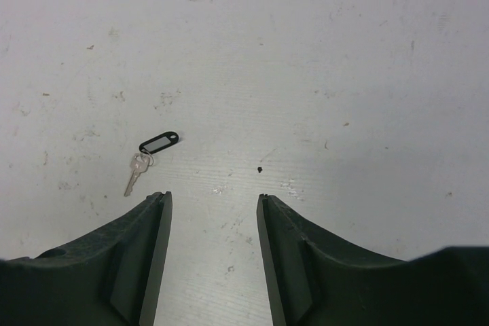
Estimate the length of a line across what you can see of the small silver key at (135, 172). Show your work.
Physical size ≈ 5.2 cm
Edge pixels: (126, 196), (143, 155)
Apparent size = √((143 − 126)² + (196 − 155)²) = 44 px
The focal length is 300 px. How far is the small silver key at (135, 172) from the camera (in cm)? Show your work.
Depth = focal length × physical size / apparent size = 300 × 5.2 / 44 = 35.5 cm
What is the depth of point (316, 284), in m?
0.07
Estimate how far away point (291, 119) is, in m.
0.31
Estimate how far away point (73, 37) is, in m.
0.42
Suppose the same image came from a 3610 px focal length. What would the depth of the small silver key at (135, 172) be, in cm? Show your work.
Depth = focal length × physical size / apparent size = 3610 × 5.2 / 44 = 426.6 cm
